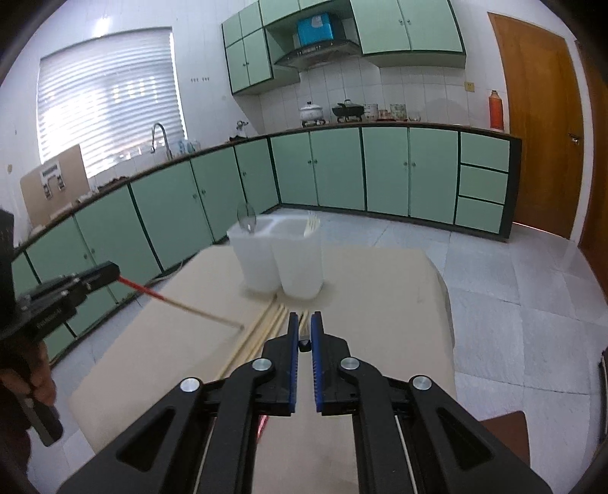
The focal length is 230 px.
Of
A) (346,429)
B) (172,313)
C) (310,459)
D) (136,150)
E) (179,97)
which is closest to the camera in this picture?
(310,459)

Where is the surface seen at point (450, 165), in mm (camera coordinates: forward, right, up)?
(1256, 988, 630)

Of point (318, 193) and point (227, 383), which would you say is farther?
point (318, 193)

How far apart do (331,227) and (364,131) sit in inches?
31.26

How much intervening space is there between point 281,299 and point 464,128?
1546mm

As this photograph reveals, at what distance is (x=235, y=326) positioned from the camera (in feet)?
1.164

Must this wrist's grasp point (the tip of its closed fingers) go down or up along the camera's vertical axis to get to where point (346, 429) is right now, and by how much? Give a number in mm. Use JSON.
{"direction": "down", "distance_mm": 144}

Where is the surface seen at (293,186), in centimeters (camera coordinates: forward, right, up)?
(217.3, -10.3, 69.4)

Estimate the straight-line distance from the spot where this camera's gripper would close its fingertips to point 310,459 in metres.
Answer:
0.171

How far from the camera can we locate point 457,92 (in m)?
1.253

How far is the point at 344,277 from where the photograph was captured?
1.397ft

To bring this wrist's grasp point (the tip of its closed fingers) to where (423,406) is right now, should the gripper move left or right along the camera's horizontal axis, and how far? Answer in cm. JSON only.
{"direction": "right", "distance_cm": 3.3}

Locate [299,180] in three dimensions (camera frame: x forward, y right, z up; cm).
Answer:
(209.3, -4.4, 72.9)

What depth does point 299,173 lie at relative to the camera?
2.044 m

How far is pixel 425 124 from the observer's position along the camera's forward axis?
1.213 meters

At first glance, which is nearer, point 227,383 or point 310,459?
point 227,383

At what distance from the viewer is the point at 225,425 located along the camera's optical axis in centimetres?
4.5

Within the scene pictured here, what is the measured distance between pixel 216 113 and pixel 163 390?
256.4cm

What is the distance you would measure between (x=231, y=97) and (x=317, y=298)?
8.727 ft

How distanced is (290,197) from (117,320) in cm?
187.8

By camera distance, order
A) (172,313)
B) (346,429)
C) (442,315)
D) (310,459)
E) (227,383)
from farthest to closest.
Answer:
(172,313) → (442,315) → (346,429) → (310,459) → (227,383)

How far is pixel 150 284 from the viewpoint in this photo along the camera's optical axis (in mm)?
1412

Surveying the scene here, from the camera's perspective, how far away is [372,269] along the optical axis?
0.430 meters

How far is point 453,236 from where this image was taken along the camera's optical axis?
142.7 cm

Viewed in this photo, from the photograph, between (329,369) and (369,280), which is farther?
(369,280)

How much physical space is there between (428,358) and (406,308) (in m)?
0.097

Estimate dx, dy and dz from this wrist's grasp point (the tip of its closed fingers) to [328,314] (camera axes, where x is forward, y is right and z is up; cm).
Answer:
(22.2, 3.5, -4.9)
